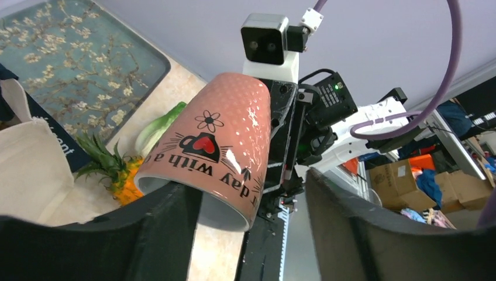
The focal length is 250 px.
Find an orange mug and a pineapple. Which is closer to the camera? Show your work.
Orange mug: at (209, 154), depth ≈ 12.0 cm
Pineapple: at (117, 167), depth ≈ 46.4 cm
Comparison: 12.0 < 46.4
Closer to the camera: orange mug
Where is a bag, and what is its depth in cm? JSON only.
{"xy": [37, 178], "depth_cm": 33.4}
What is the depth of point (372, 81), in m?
0.813
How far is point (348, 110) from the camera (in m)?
0.304
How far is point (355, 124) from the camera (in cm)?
42.8
